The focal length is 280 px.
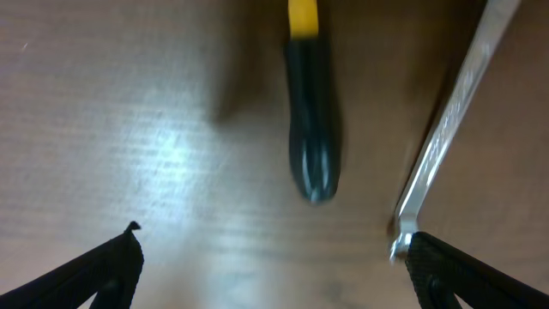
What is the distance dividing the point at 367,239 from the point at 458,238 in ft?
0.181

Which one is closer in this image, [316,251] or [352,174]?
[352,174]

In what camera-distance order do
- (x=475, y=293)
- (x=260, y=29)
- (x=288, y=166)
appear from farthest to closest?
1. (x=288, y=166)
2. (x=260, y=29)
3. (x=475, y=293)

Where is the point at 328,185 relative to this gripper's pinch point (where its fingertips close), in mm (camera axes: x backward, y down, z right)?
(-37, -19, 27)

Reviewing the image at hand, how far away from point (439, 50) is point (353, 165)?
0.211ft

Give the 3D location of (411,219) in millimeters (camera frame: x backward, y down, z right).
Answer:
(-159, 38, 80)

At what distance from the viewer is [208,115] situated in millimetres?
133

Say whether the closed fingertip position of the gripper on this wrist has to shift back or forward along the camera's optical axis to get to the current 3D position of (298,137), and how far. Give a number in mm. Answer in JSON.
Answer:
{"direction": "forward", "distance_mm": 31}

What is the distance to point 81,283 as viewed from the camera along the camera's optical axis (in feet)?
0.223

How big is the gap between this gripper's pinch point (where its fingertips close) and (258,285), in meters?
0.103

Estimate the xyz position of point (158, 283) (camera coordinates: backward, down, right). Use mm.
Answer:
(-182, 86, -75)

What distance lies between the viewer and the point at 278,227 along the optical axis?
0.531 ft

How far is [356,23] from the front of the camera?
11.6cm

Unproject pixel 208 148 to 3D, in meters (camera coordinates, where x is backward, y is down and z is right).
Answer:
(-0.140, -0.002, -0.032)

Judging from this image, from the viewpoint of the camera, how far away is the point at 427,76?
12.5cm

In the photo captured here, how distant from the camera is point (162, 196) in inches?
6.02

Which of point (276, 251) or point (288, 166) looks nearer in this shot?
point (288, 166)

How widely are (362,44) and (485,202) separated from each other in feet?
0.378

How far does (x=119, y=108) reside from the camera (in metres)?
0.131

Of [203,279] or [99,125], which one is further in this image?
[203,279]

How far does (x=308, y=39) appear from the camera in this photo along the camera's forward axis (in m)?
0.107

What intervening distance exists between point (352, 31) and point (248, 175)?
84 mm

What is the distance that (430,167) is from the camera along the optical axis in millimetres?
145

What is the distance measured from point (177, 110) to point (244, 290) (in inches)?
4.99

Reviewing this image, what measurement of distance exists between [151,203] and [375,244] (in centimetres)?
13.3

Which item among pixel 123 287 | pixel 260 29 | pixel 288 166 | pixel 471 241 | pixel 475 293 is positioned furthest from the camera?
pixel 471 241

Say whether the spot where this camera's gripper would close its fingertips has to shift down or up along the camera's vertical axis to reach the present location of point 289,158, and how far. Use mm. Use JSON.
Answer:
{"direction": "up", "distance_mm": 32}
